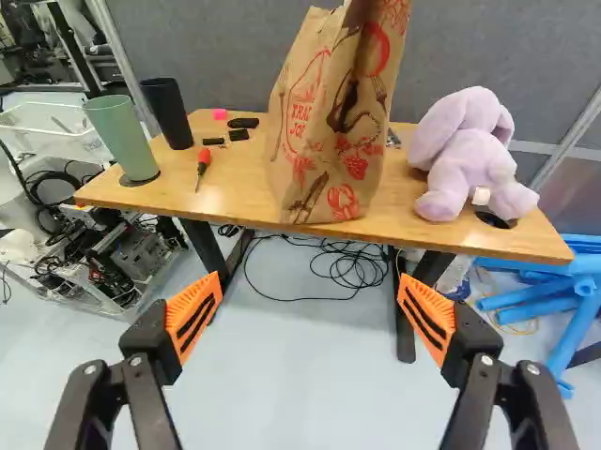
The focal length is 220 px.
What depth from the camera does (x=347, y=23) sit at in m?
0.245

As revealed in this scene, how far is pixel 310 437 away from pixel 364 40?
103.2 centimetres

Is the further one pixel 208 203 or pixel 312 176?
pixel 208 203

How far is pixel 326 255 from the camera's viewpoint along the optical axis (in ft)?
4.280

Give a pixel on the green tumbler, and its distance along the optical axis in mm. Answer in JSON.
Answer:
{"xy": [123, 136], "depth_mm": 472}

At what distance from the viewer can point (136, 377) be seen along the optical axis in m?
0.098

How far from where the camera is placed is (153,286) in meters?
1.074

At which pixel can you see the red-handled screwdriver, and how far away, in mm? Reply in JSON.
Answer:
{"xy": [204, 161], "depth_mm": 584}

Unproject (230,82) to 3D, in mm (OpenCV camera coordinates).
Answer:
(-342, -665, 973)

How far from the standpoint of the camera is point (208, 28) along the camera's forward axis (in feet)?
2.803

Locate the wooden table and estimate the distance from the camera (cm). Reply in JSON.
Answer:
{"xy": [235, 209], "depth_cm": 48.0}

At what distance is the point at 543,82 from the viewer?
0.721 m

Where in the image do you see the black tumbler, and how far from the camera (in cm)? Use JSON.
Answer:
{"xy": [168, 112], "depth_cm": 59.4}

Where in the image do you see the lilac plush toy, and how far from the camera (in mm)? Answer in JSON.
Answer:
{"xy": [470, 154], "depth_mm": 427}

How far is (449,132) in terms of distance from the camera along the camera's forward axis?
462 millimetres

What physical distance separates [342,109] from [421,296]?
0.925 ft

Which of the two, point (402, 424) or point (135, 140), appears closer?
point (135, 140)

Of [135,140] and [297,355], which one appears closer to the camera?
[135,140]

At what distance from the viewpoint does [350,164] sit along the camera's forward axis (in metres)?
0.381

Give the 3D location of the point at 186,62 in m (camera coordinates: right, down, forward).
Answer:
(-0.526, -0.743, 0.948)

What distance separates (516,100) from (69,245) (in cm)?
169.7

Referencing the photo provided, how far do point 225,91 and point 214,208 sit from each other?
31.62 inches
